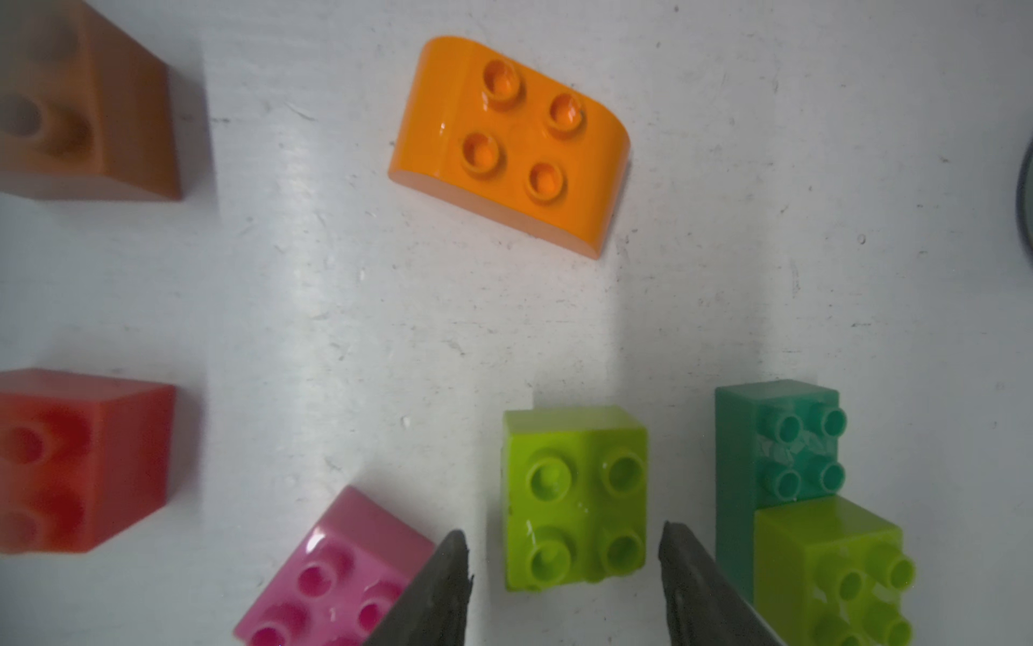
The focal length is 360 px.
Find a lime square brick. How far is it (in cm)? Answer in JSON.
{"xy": [577, 491], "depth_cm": 8.6}
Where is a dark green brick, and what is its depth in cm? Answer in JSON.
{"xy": [784, 442], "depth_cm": 10.8}
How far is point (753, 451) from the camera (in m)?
0.11
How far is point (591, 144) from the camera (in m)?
0.10
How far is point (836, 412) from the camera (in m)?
0.11
